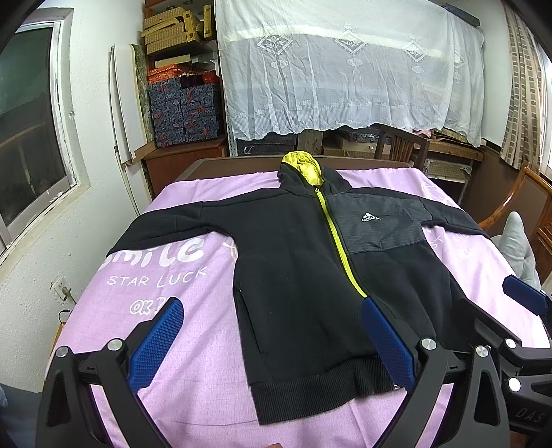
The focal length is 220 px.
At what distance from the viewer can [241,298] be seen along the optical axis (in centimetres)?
26.5

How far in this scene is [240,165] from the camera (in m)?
0.72

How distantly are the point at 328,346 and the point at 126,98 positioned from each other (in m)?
1.59

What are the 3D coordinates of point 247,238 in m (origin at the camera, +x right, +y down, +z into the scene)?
(-0.050, 0.024, 0.378)

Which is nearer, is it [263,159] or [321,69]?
[263,159]

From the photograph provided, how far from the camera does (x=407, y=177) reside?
0.64m

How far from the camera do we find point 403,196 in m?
0.49

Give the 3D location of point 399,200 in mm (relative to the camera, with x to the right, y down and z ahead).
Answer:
(303, -62, 477)

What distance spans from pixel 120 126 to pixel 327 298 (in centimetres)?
147.2

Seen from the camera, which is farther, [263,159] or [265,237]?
[263,159]

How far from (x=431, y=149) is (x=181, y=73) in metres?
1.82

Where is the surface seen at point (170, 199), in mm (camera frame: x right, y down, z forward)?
(-278, -68, 531)

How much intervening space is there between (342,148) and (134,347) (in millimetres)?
1464

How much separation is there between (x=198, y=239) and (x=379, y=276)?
0.32 m

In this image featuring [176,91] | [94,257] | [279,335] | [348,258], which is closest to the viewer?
[279,335]

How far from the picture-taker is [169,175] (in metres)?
1.39

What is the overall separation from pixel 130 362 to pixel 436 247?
47.8 centimetres

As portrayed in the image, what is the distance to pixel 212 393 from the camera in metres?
0.17

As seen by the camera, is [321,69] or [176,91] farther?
[176,91]

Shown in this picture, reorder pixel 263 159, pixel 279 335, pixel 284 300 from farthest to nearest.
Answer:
1. pixel 263 159
2. pixel 284 300
3. pixel 279 335

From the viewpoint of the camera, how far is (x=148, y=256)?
1.155 ft

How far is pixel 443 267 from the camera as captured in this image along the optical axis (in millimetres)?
278

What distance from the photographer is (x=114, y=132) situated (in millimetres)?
999
